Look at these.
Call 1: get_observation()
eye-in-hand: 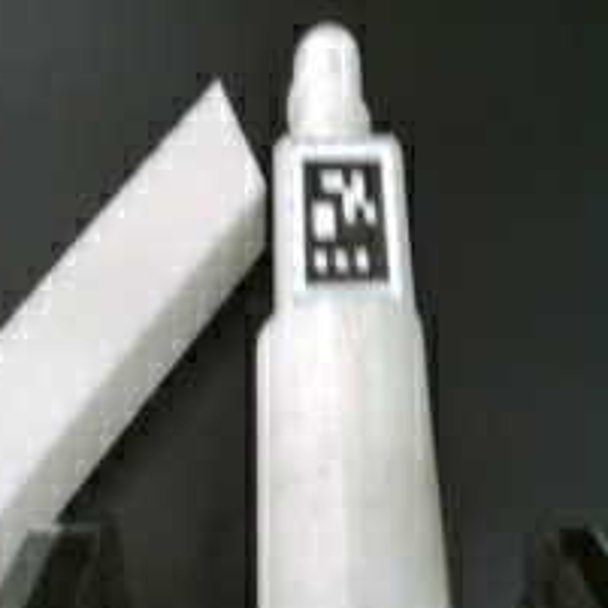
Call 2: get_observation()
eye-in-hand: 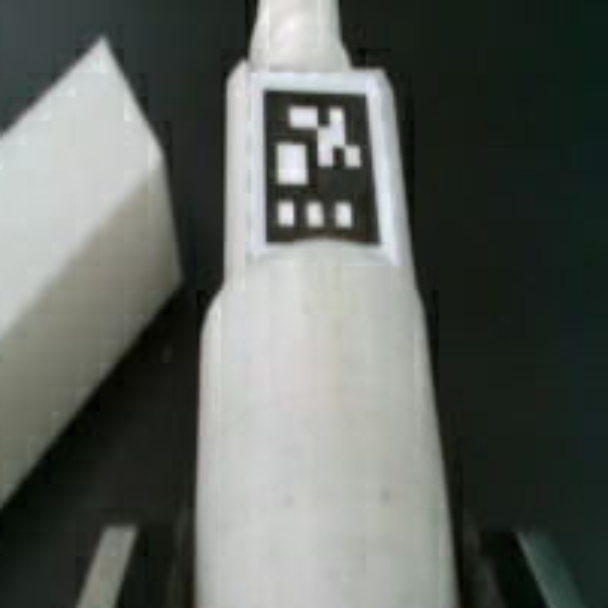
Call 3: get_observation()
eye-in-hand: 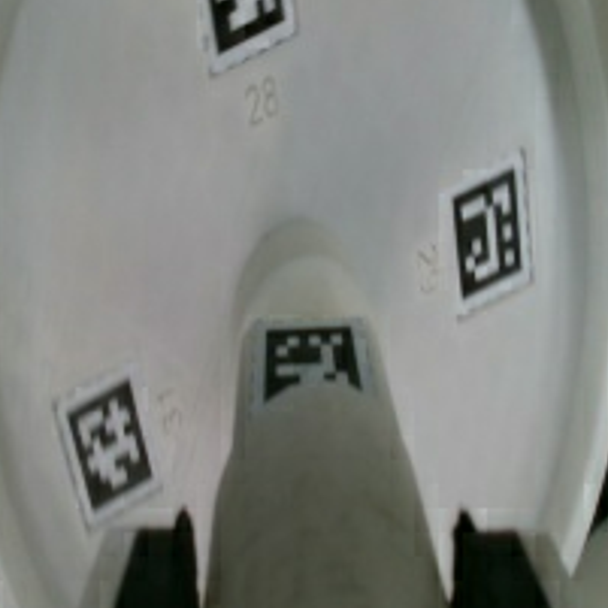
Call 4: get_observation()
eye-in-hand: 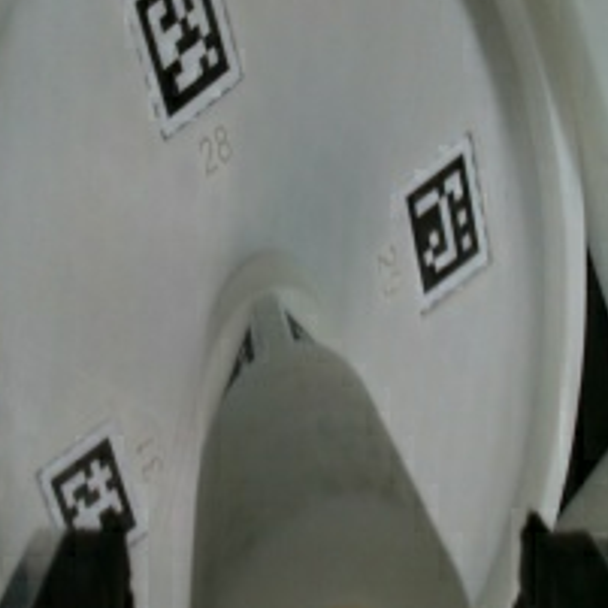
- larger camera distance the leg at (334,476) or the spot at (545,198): the spot at (545,198)
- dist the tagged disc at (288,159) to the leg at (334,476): 3.6 inches
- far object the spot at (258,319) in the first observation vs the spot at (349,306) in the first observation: the spot at (258,319) in the first observation
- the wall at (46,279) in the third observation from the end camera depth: 3.2 inches
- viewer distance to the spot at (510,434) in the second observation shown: 4.6 inches
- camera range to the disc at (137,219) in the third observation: 5.6 inches
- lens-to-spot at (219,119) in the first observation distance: 4.7 inches
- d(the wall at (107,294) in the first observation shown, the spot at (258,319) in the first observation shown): 1.8 inches
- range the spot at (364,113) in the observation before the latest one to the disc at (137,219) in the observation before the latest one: 2.8 inches
